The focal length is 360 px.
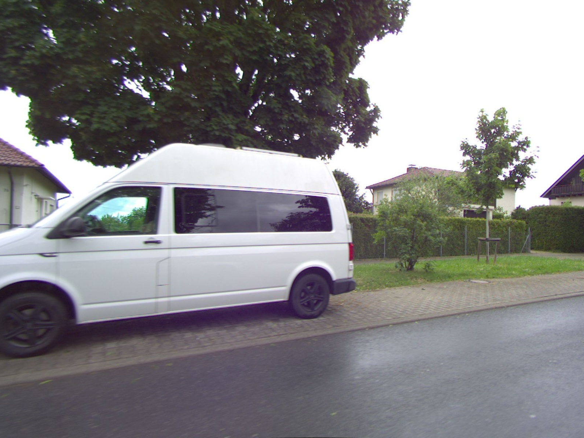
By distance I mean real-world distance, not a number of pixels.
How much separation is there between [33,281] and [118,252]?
3.04 ft

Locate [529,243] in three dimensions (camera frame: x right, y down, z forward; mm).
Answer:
(16273, 1606, 23579)

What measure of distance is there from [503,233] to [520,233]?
1.78 m

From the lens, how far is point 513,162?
13.9 metres

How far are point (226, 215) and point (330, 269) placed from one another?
183 cm

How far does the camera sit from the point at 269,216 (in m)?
5.31

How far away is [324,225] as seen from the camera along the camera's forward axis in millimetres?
5622

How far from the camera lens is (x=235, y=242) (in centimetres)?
491

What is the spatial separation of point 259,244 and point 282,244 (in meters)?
0.36

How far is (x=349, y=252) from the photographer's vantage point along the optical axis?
19.1 feet

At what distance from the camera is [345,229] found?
5821 mm

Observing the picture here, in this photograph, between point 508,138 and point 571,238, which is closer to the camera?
point 508,138

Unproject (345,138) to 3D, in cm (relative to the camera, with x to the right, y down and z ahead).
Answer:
(145, -208, 956)

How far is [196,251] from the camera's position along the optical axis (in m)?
4.65

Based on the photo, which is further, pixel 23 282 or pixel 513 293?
pixel 513 293

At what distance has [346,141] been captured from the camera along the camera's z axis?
9.91m

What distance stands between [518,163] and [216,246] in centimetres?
1369

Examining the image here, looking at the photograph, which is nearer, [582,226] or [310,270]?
[310,270]

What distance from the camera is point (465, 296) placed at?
7084 mm

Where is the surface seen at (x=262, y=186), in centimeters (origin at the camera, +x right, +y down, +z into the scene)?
(-42, -45, 527)

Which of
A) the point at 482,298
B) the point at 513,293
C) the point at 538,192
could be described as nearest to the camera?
the point at 482,298

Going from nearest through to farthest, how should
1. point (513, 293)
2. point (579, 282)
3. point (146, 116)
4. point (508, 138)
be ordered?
1. point (146, 116)
2. point (513, 293)
3. point (579, 282)
4. point (508, 138)

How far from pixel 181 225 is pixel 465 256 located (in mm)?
14686
